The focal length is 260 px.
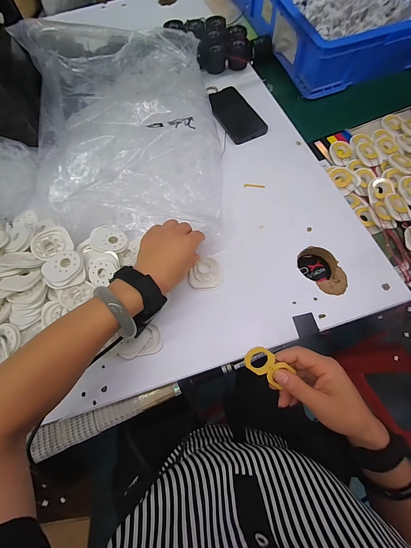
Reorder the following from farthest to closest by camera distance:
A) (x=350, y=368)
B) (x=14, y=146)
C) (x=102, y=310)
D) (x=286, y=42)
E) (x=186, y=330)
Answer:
(x=350, y=368), (x=286, y=42), (x=14, y=146), (x=186, y=330), (x=102, y=310)

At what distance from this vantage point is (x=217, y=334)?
0.388 m

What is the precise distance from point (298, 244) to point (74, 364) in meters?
0.364

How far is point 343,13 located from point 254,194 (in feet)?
2.255

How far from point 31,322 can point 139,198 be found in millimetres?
250

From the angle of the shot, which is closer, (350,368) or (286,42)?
(286,42)

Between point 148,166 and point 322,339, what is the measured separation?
903mm

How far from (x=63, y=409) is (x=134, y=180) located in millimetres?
345

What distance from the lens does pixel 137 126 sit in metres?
0.447

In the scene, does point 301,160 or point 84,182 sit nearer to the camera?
point 84,182

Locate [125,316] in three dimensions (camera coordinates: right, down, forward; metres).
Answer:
(-0.091, 0.048, 0.294)

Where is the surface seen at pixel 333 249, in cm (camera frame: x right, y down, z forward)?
(21.0, -4.0, 42.7)

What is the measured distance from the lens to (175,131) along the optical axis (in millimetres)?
447

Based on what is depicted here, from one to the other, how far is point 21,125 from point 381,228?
670mm

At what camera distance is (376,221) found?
1.497 feet

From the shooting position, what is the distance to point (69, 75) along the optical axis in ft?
1.632

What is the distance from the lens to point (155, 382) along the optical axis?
0.366m

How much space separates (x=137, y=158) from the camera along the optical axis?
0.415 m

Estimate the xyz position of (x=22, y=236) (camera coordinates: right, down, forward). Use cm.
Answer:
(-29.6, -6.1, 42.0)

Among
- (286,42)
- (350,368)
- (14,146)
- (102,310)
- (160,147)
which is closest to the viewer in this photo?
(102,310)

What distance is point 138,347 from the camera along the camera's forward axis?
378mm

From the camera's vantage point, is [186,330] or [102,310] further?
[186,330]

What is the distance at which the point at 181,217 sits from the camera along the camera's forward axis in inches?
15.91
